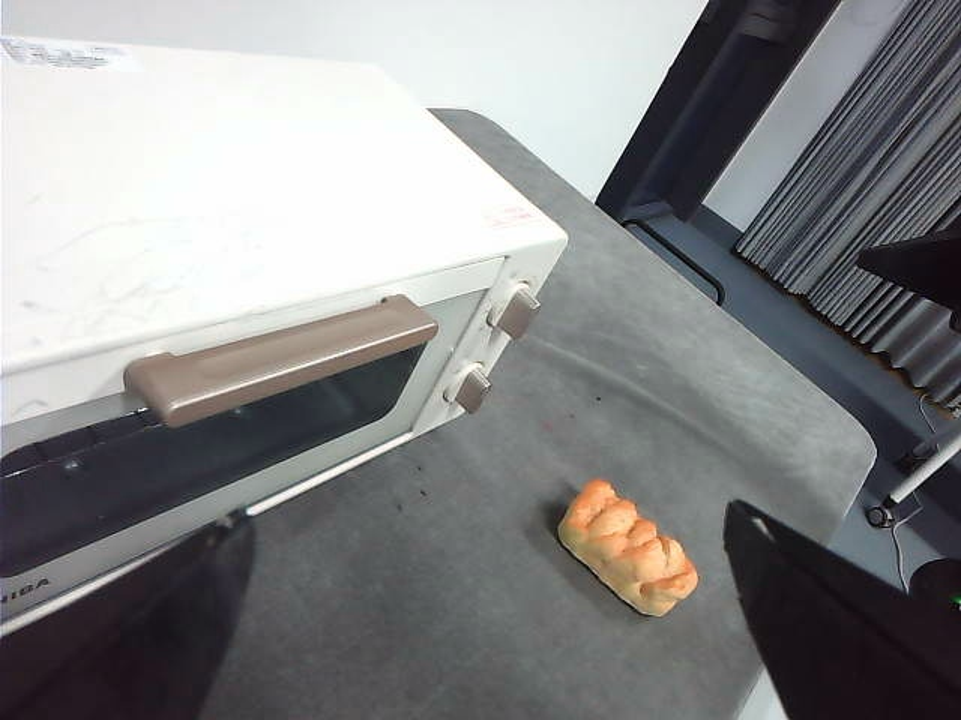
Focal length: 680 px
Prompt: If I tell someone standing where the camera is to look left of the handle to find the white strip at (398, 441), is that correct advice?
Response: No.

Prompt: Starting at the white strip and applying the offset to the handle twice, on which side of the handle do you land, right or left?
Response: Left.

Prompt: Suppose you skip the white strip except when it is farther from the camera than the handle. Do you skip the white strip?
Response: No.

